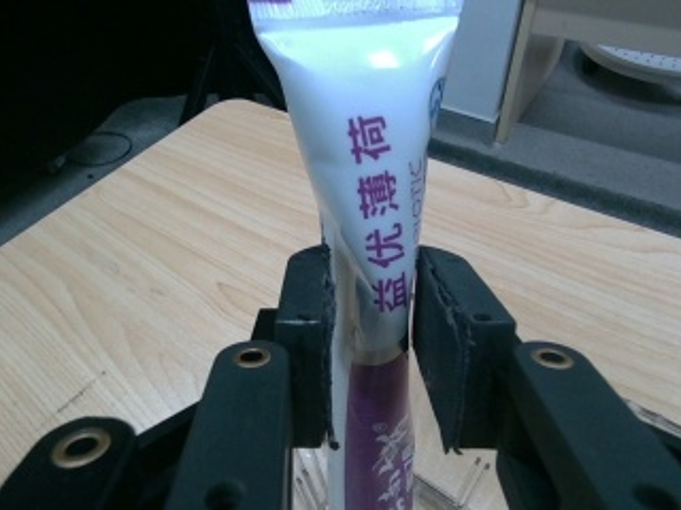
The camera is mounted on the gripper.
- pixel (596, 198) vs pixel (164, 71), which is further away
- pixel (164, 71)
- pixel (507, 398) vs pixel (96, 160), which is further away
- pixel (96, 160)
- What is the true 3D distance from pixel (428, 304) to pixel (164, 71), in mm?
- 1676 mm
- Tell me how far it is between pixel (360, 185) and pixel (507, 398). (in mm)
- 42 mm
- What's the distance to pixel (360, 185) from the camera position, in mm?
- 79 mm
- I'd like the distance from the camera to pixel (428, 304). (in mm)
- 91 mm
